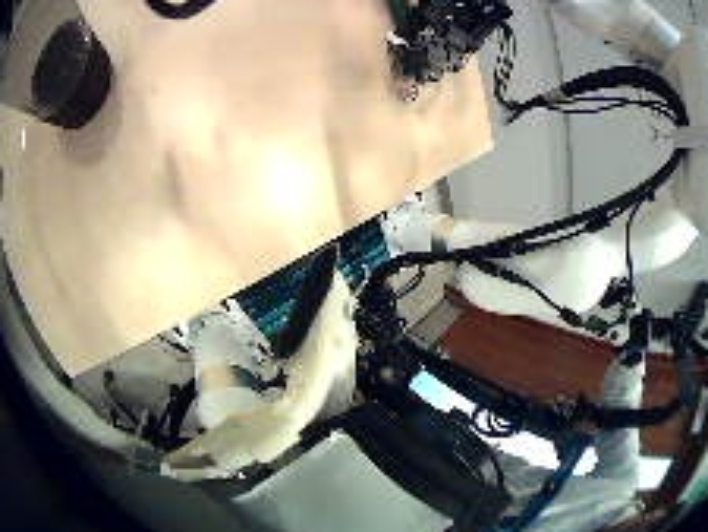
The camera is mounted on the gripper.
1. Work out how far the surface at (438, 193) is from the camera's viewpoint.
1.509 metres
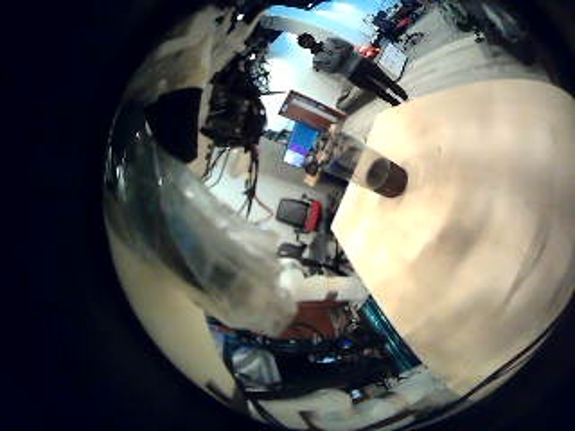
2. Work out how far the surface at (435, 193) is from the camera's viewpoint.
0.315 metres
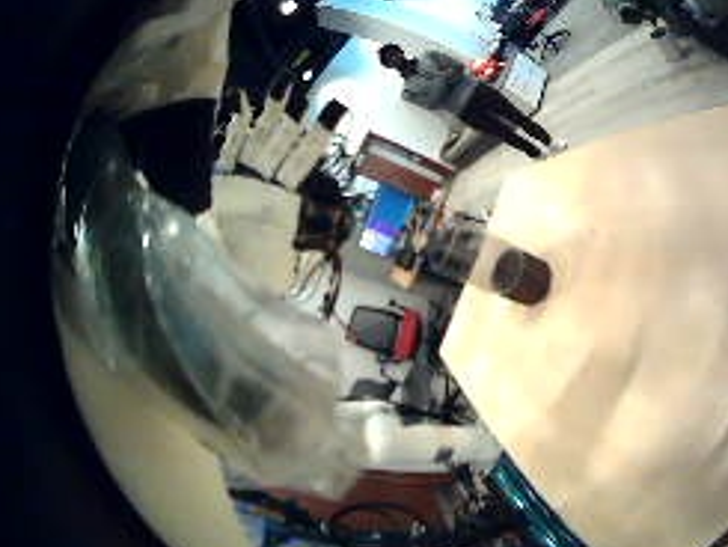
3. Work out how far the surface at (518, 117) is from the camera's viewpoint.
1.170 metres
